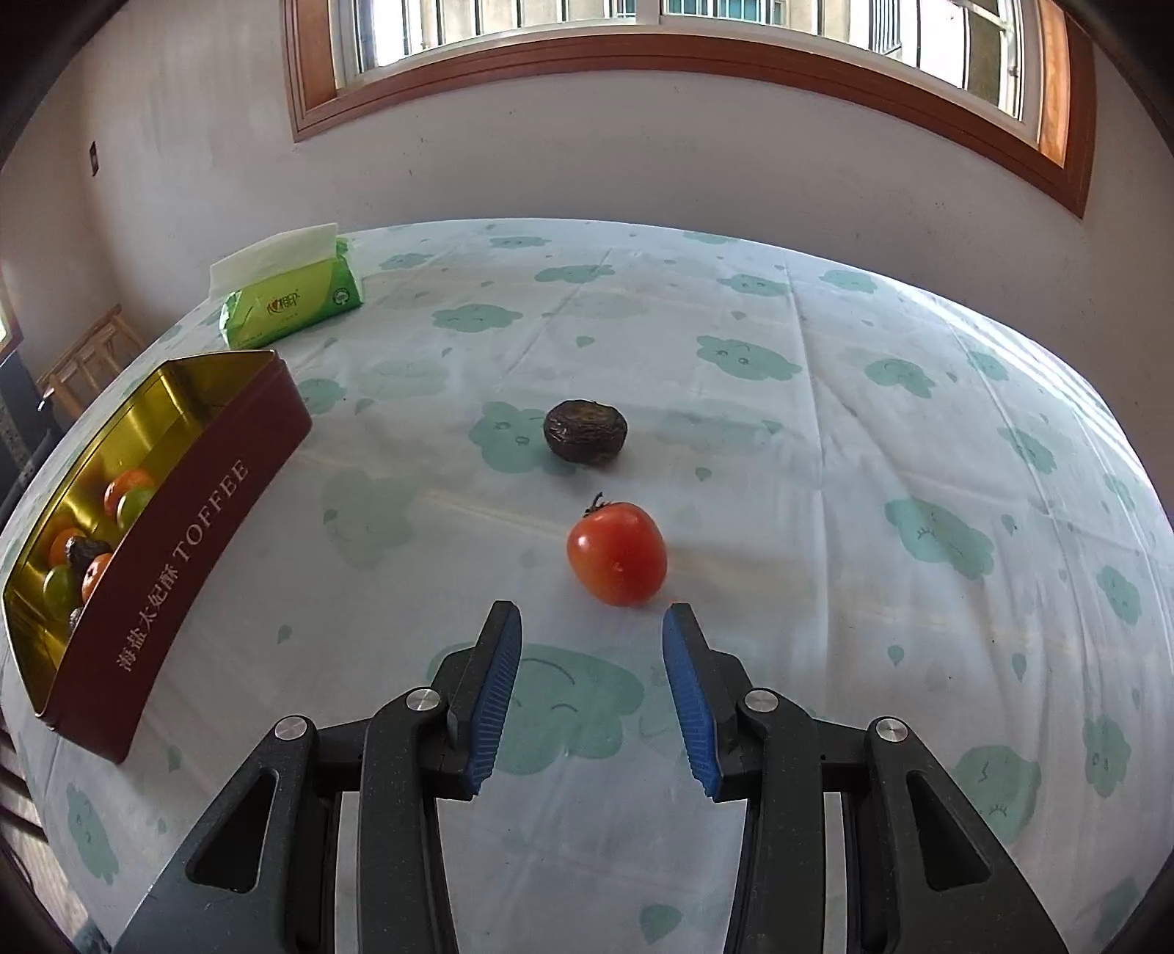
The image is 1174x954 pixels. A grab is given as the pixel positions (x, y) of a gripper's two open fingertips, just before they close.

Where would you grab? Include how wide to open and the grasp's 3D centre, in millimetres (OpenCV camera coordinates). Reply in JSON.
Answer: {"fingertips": [[586, 393], [586, 508]], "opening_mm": 75, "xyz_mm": [-1, -24, 202]}

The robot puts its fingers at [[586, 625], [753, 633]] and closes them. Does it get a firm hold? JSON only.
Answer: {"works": false, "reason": "slips"}

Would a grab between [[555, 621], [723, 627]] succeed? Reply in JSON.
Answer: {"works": false, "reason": "slips"}

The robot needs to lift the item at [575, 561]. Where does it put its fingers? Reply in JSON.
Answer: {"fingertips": [[537, 565], [694, 574]]}

